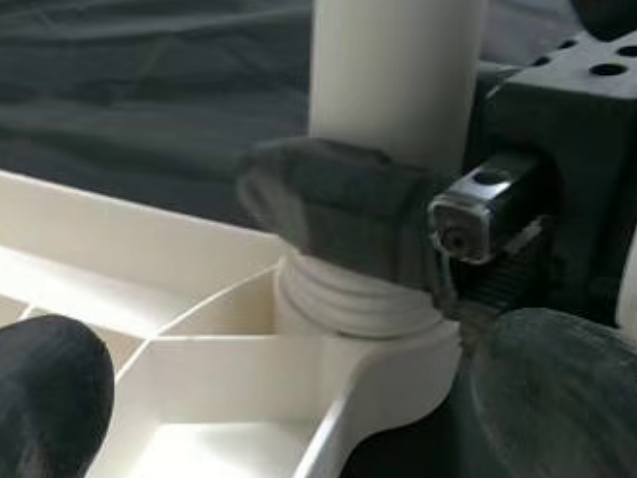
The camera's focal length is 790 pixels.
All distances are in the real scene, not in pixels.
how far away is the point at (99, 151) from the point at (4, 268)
My estimate is 3.4 inches.
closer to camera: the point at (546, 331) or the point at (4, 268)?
The point at (546, 331) sits closer.
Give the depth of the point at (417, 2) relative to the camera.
I'd estimate 5.9 inches.
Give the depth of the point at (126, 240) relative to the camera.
Looks like 8.6 inches.
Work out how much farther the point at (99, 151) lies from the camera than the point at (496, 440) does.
Around 8.1 inches deeper.
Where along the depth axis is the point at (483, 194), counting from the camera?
Maybe 5.0 inches.
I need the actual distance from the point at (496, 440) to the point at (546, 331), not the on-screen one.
Roughly 0.7 inches.
